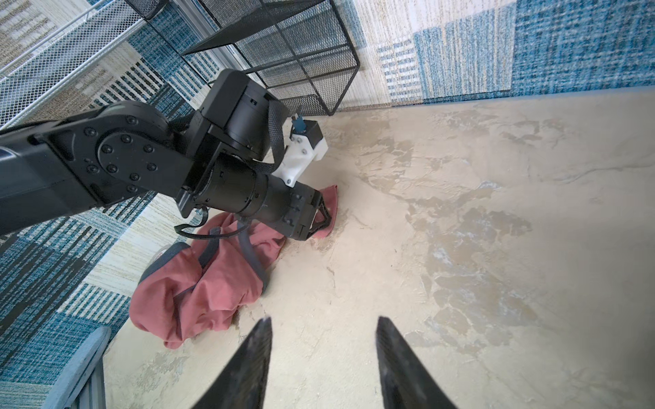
Point x=184, y=344 is farther from the camera than point x=452, y=43 by 5 centimetres.
Out of point x=262, y=64 and point x=533, y=123, the one further from the camera is point x=262, y=64.
By my estimate, point x=567, y=285 is 20 centimetres from the camera.
Measured from the camera, point x=416, y=256 is 28 centimetres away.
As the crow flies, point x=184, y=344 to point x=139, y=391 is 10 centimetres.
The distance between the lens and point x=139, y=391 is 39 centimetres.
